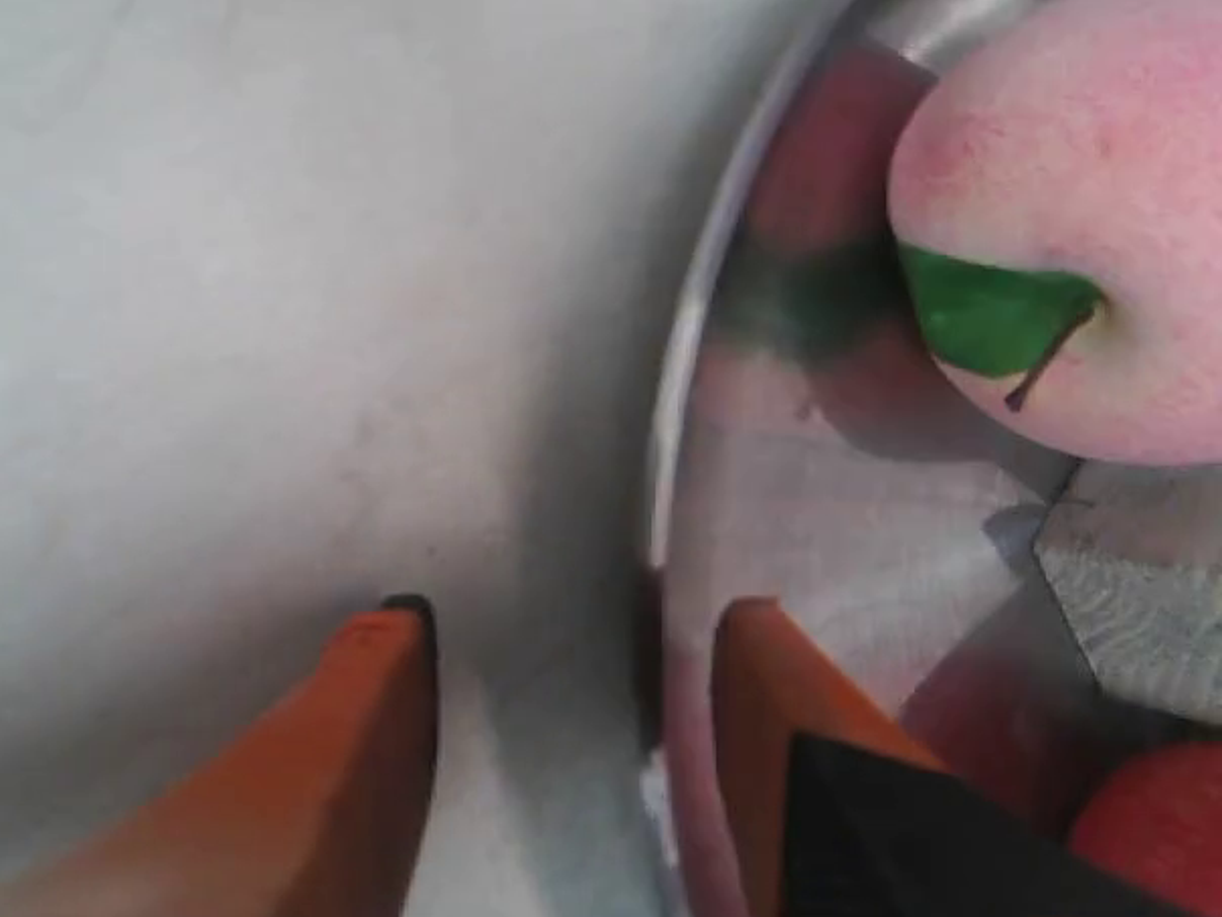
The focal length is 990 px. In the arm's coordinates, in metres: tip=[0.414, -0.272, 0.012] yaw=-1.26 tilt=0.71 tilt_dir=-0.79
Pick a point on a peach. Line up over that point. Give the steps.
Peach: pixel (1059, 227)
Spot straight below the gripper: (519, 642)
Offset right in the picture ≈ 0.045 m
Offset up in the picture ≈ 0.053 m
Picture right, in the arm's axes = (cos(yaw), sin(yaw)) = (cos(-1.26), sin(-1.26)) = (0.306, -0.952)
Picture up, in the arm's axes = (-sin(yaw), cos(yaw)) = (0.952, 0.306)
Move = offset right · picture right + offset up · picture up = 0.045 · (0.306, -0.952) + 0.053 · (0.952, 0.306) = (0.064, -0.027) m
New position = tip + move = (0.414, -0.272) + (0.064, -0.027) = (0.478, -0.299) m
Length of the move = √(0.064² + (-0.027)²) = 0.069 m
Lined up before the move (within 0.02 m)? 0.069 ≥ 0.02, so no
